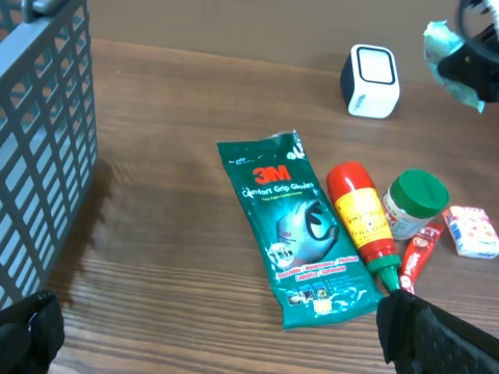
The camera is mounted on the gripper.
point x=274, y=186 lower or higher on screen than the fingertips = higher
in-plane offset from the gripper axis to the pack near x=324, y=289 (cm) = right: 11 and down: 21
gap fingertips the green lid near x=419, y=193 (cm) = 41
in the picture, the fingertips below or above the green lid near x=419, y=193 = below
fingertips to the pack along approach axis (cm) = 23
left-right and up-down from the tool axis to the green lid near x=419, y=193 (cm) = right: 24 and down: 12
